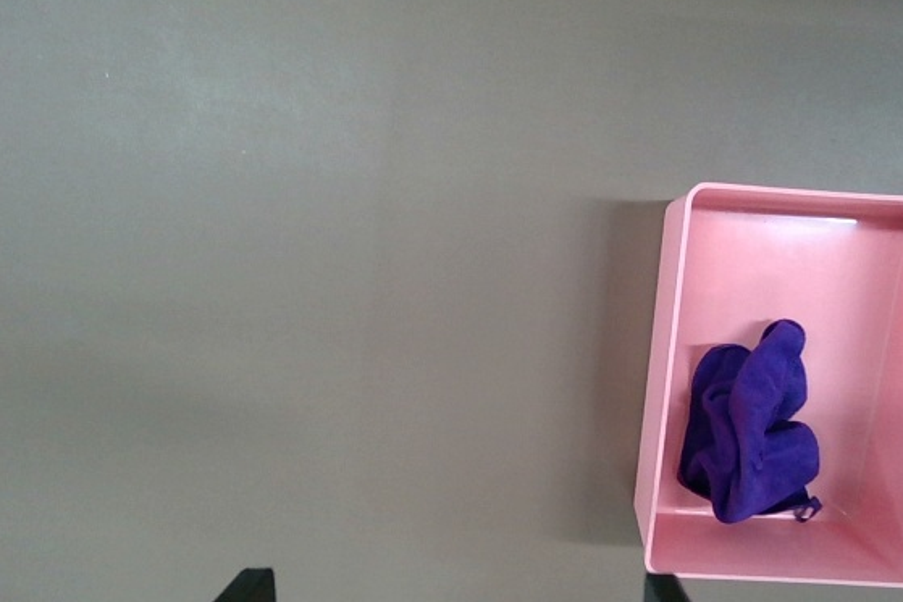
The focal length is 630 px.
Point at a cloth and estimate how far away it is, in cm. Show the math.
Pixel: (750, 460)
Edge pixels: (741, 348), (750, 515)
Span in pixels = sqrt((750 - 741)^2 + (515 - 348)^2) = 167 px
Physical span ≈ 15.0 cm
Distance = focal length * physical span / span in pixels = 630 * 15.0 / 167 = 56.6 cm
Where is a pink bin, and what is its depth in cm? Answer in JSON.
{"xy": [882, 276], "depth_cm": 56.9}
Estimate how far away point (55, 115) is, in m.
0.542
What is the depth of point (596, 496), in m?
0.617
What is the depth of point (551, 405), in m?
0.597
